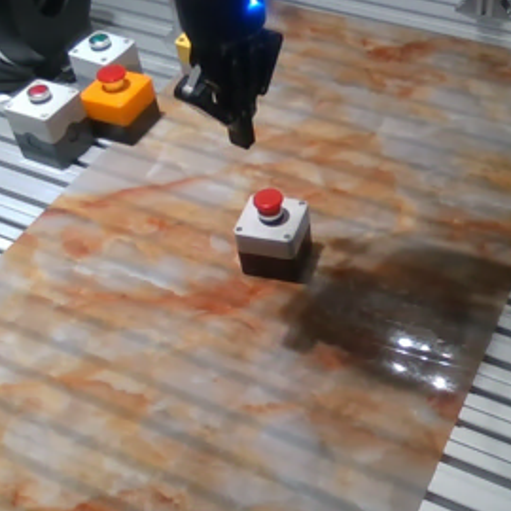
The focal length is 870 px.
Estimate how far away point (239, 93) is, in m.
0.776
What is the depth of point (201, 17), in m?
0.706
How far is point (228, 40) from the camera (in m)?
0.719
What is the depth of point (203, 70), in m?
0.739
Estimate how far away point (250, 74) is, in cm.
78.2
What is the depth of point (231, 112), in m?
0.795
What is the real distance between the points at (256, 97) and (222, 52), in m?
0.072
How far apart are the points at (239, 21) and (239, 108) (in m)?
0.098
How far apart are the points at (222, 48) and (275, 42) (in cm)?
7.4
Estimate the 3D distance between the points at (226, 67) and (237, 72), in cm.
1.1
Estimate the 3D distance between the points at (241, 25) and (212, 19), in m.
0.024
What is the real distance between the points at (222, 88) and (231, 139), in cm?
5.7
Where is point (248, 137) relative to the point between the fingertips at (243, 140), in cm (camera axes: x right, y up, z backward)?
0.6, 0.3, 0.3
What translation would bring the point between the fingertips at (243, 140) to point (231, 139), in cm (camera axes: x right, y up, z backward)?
-0.9, -0.1, 1.6
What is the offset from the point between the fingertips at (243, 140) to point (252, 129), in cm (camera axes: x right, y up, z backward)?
1.1, 0.8, 1.4
